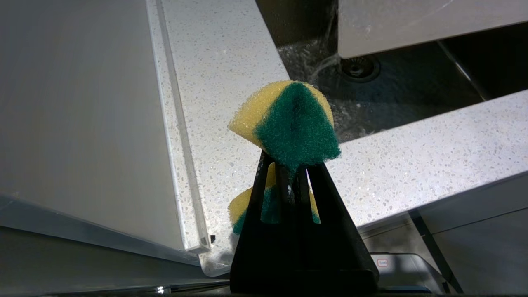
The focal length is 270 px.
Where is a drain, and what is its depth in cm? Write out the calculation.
Position in the image: (360, 67)
Endpoints: (341, 72), (379, 66)
Span in pixels = sqrt((379 - 341)^2 + (72 - 66)^2) = 38 px
Actual span: about 10.2 cm
Distance = focal length * actual span / span in pixels = 270 * 10.2 / 38 = 72.5 cm
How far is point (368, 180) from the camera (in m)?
0.306
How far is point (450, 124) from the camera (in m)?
0.337
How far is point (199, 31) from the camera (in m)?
0.436
